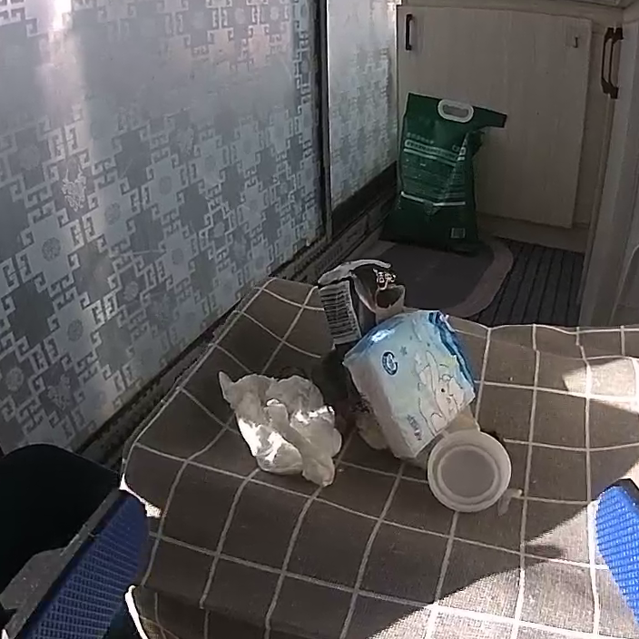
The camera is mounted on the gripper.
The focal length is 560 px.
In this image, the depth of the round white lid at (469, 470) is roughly 257mm.
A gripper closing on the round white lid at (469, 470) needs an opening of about 40mm.
